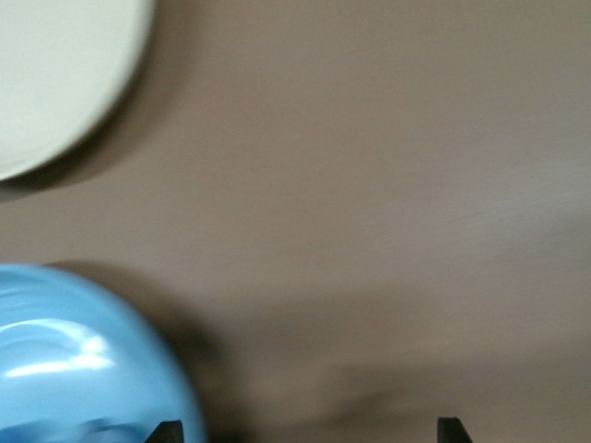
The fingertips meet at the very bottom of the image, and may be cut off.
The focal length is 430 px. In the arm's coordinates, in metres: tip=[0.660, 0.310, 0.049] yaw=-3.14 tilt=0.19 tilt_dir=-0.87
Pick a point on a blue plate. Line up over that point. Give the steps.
Blue plate: pixel (82, 380)
Spot straight below the gripper: (330, 390)
Error right in the picture ≈ -0.126 m
Error up in the picture ≈ 0.006 m
Picture right, in the arm's axes = (cos(yaw), sin(yaw)) = (cos(-3.14), sin(-3.14)) = (-1.000, -0.002)
Picture up, in the arm's axes = (-sin(yaw), cos(yaw)) = (0.002, -1.000)
Move = error right × picture right + error up × picture up = -0.126 × (-1.000, -0.002) + 0.006 × (0.002, -1.000) = (0.126, -0.006) m
New position = tip + move = (0.660, 0.310) + (0.126, -0.006) = (0.786, 0.304) m
Length of the move = √(0.126² + (-0.006)²) = 0.126 m
Lined up before moving (within 0.02 m)? 0.126 ≥ 0.02, so no
